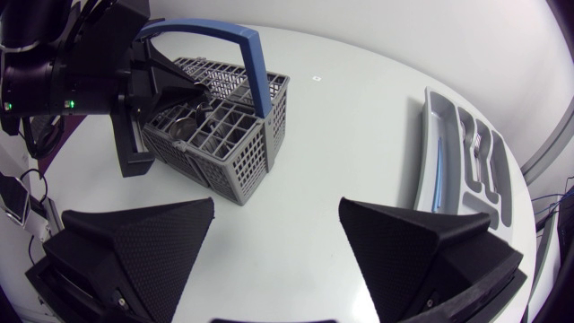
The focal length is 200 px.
(1) camera distance: pixel (331, 197) less than pixel (315, 273)? Answer yes or no.
Solution: no
(2) Pixel (382, 228) or pixel (285, 19): which one is nearer the camera? Tell me briefly.
Solution: Pixel (382, 228), by the look of it.
(3) Tell which is farther away: pixel (411, 177) or pixel (312, 94). Answer in a sentence.
Solution: My answer is pixel (312, 94).
(4) Determine the distance from pixel (315, 273) to pixel (312, 94). Use centimetres. Round it. Tell me briefly.
Solution: Looks like 34 cm.
(5) how far is pixel (331, 197) from pixel (285, 19) in real life
Use centimetres. Round it. Answer in a sentence.
Solution: They're about 64 cm apart.
(6) In this photo, does pixel (292, 72) lie less than 80 cm from the point the shot was taken from? Answer yes or no.
Solution: yes
